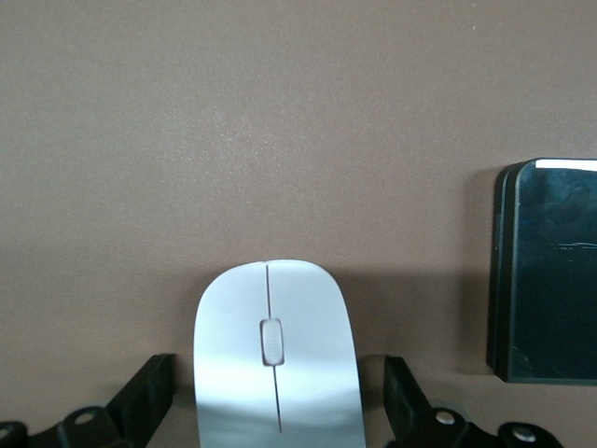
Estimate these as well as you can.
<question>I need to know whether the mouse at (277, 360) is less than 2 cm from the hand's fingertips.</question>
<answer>no</answer>
